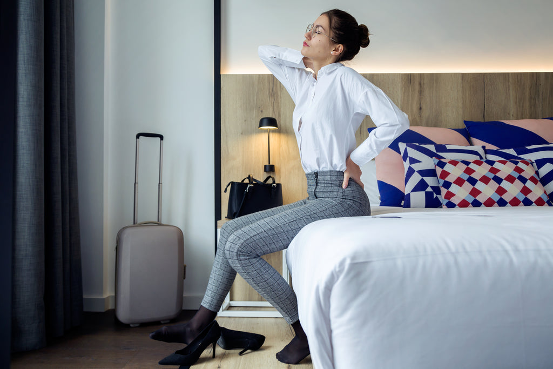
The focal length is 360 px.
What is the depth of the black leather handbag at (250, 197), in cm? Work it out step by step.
Opposite edges: (228, 201), (281, 186)
Physical size across the view ≈ 33.8 cm
Size in pixels = sqrt((281 - 228)^2 + (201 - 186)^2) = 55 px
Depth = focal length * physical size / size in pixels = 360 * 33.8 / 55 = 221.2 cm
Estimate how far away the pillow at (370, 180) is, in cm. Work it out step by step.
Opposite edges: (367, 162), (373, 206)
Physical size across the view ≈ 27.6 cm
Size in pixels = sqrt((373 - 367)^2 + (206 - 162)^2) = 44 px
Depth = focal length * physical size / size in pixels = 360 * 27.6 / 44 = 225.8 cm
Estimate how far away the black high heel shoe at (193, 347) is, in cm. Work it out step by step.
Opposite edges: (159, 364), (217, 321)
Physical size across the view ≈ 25.6 cm
Size in pixels = sqrt((217 - 159)^2 + (364 - 321)^2) = 72 px
Depth = focal length * physical size / size in pixels = 360 * 25.6 / 72 = 128.0 cm
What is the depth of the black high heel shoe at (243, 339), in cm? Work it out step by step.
Opposite edges: (218, 338), (261, 346)
Physical size across the view ≈ 16.9 cm
Size in pixels = sqrt((261 - 218)^2 + (346 - 338)^2) = 44 px
Depth = focal length * physical size / size in pixels = 360 * 16.9 / 44 = 138.3 cm
